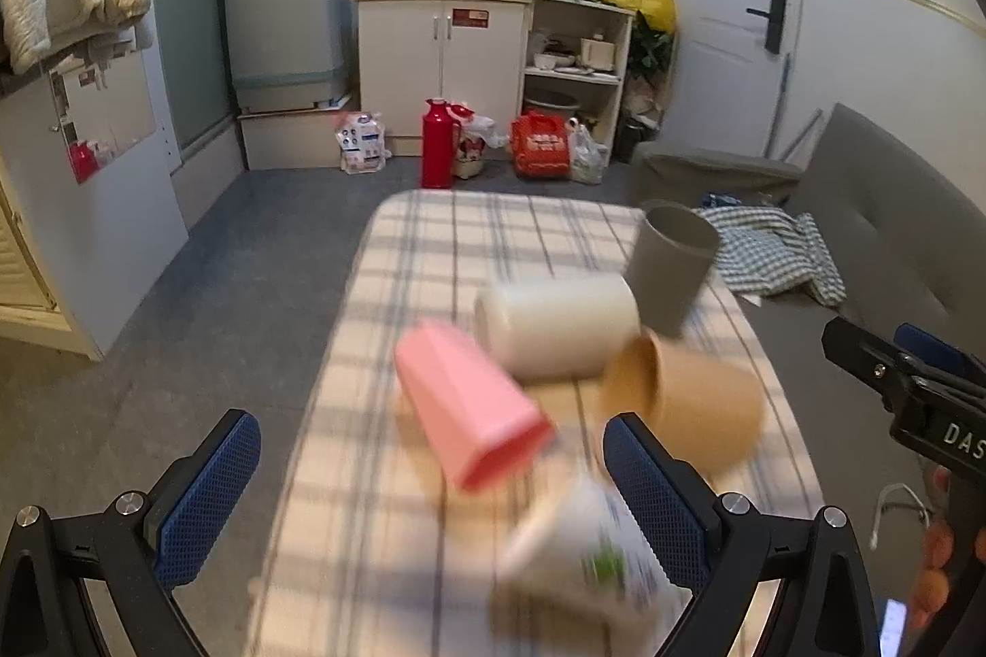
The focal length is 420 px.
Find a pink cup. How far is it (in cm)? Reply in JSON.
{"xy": [485, 432], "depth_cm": 19.4}
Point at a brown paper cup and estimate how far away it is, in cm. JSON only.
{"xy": [701, 405], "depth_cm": 18.4}
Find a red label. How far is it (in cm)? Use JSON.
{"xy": [463, 18], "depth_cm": 144.5}
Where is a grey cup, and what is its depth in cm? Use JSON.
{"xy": [678, 245], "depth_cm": 25.4}
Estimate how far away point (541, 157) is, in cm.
164.2
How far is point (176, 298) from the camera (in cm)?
111.3
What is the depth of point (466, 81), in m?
1.626
